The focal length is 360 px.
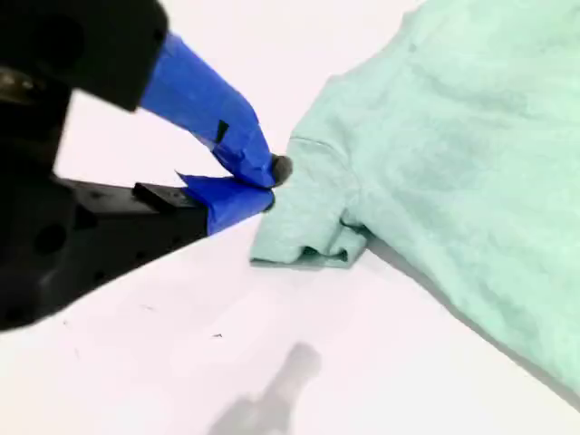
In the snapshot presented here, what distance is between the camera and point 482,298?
4.77 inches

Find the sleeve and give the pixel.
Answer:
(313,239)

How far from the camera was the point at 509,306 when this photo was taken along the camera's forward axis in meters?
0.116

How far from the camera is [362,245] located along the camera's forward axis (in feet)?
0.483
